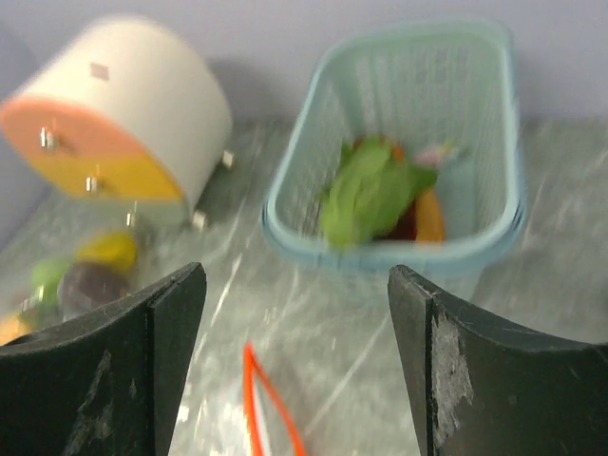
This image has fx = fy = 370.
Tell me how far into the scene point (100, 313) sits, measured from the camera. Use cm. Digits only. 9.4
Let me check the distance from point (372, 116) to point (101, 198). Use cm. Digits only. 38.9
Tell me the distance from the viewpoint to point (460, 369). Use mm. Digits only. 79
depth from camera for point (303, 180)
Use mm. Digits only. 369
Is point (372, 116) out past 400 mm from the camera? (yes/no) Yes.
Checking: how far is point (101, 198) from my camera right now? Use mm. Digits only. 517
